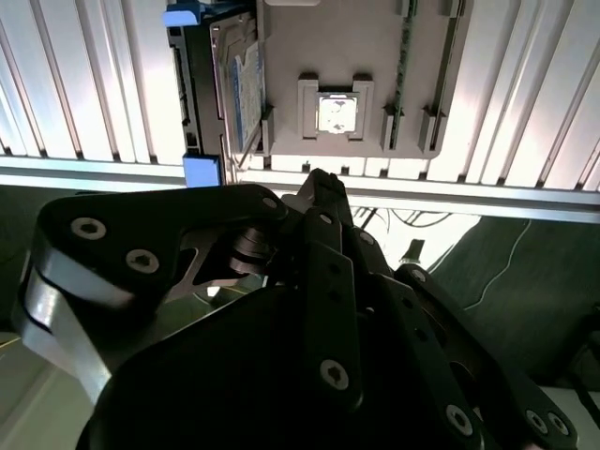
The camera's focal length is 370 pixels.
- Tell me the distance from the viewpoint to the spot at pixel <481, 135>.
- 354mm
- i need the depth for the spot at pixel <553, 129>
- 347mm
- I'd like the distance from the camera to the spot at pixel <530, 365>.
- 1765mm
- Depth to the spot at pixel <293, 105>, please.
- 339mm
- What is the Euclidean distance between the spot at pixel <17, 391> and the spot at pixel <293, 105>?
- 1983mm
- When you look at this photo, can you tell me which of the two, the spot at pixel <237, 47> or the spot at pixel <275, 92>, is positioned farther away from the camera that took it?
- the spot at pixel <275, 92>
